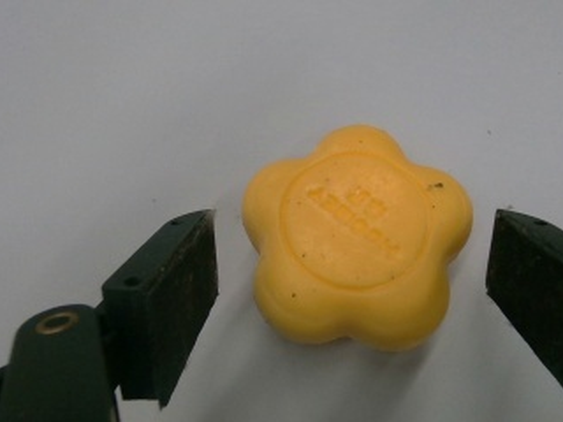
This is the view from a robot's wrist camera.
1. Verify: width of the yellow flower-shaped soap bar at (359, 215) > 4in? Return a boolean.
false
